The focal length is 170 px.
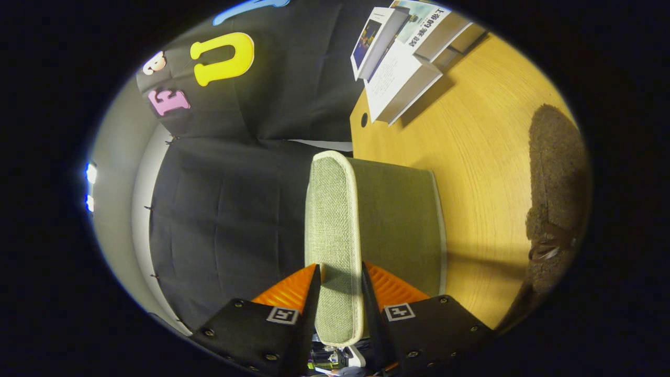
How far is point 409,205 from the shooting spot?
199mm

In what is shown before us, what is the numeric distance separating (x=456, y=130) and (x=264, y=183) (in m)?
0.936

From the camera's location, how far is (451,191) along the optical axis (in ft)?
0.650

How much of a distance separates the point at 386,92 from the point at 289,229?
0.838 meters

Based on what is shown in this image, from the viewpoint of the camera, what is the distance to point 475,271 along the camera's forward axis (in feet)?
0.449

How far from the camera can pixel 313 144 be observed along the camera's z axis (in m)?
1.045

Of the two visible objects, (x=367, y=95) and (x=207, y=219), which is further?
(x=207, y=219)

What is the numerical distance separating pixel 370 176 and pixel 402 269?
0.418 feet

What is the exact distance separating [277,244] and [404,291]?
34.18 inches

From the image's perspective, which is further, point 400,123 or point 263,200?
point 263,200

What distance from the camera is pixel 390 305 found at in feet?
0.237

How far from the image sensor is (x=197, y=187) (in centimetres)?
78.8

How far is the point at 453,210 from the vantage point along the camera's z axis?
19.3 cm

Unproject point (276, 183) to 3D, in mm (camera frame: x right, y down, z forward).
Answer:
(-362, -80, 922)

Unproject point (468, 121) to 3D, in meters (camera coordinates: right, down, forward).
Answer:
(0.165, -0.109, 0.156)

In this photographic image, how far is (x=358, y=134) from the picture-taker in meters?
0.606

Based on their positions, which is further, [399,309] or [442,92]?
[442,92]

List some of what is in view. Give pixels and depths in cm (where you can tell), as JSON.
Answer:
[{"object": "brown shoe", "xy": [555, 203]}, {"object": "wooden table", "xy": [481, 157], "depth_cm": 14.6}]
